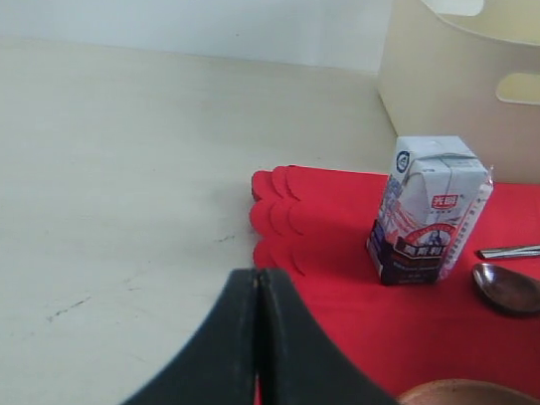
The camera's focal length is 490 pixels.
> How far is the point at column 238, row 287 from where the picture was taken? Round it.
10 cm
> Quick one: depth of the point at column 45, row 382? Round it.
28 cm
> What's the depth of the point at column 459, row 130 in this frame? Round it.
44 cm
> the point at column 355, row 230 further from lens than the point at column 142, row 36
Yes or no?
no
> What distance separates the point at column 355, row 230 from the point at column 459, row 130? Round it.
14 cm
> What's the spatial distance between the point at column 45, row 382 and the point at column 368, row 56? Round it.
55 cm
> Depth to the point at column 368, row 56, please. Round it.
66 cm
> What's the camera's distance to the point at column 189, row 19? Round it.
64 cm
